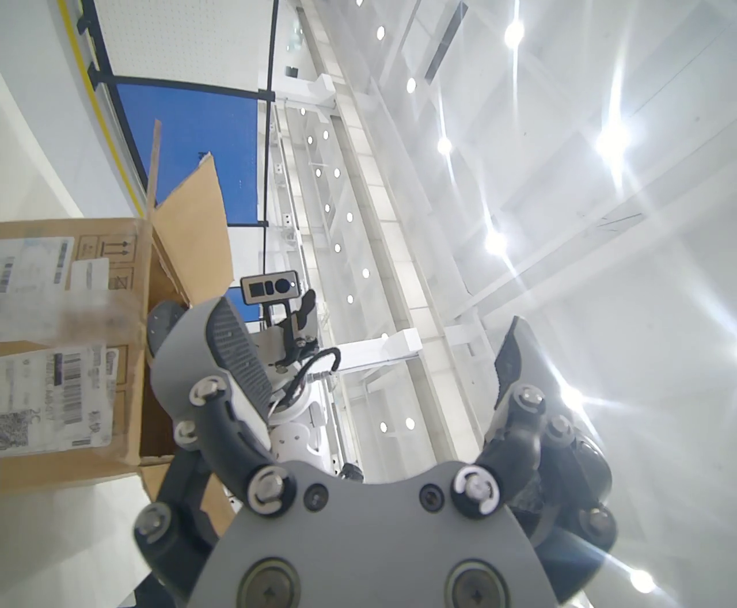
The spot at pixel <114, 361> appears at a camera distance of 21.1 cm.
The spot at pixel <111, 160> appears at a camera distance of 191.1 cm.
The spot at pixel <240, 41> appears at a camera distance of 167.1 cm.
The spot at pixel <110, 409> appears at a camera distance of 19.7 cm.
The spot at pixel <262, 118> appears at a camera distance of 219.2 cm.
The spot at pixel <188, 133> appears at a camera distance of 203.9 cm.
